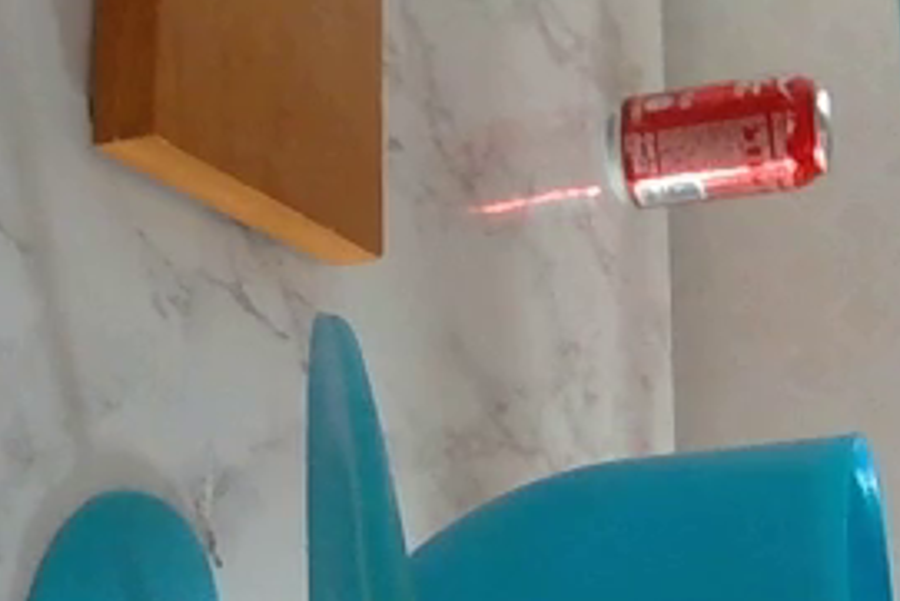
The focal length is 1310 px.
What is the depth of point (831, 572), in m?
0.204
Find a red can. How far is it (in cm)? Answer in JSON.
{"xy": [728, 141], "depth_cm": 70.8}
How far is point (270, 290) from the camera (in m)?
0.380
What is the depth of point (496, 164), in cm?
56.9
